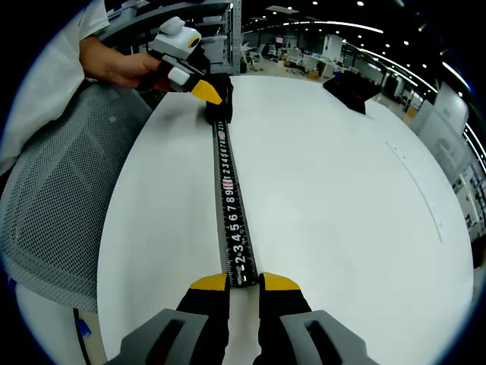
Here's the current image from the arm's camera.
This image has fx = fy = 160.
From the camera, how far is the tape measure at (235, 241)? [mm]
131 millimetres.
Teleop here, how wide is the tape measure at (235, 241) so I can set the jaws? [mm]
26 millimetres.
